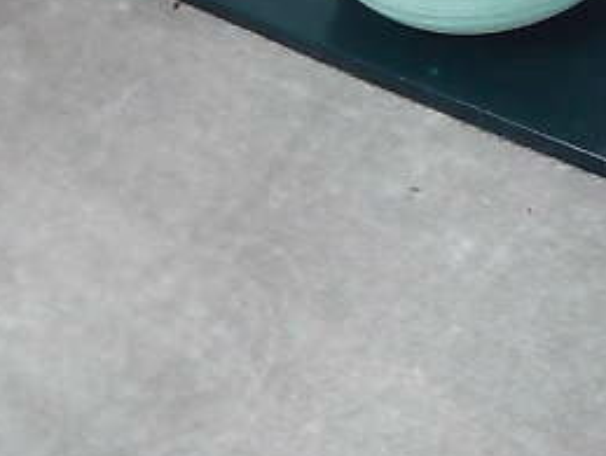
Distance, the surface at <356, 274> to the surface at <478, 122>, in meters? 0.062 meters.
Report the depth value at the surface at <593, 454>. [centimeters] 29.1 centimeters.
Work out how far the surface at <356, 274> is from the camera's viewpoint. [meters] 0.327 meters.
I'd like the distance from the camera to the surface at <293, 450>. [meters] 0.305 meters.
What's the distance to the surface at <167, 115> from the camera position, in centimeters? 36.9 centimeters.
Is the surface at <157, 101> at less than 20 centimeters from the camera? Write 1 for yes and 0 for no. 0
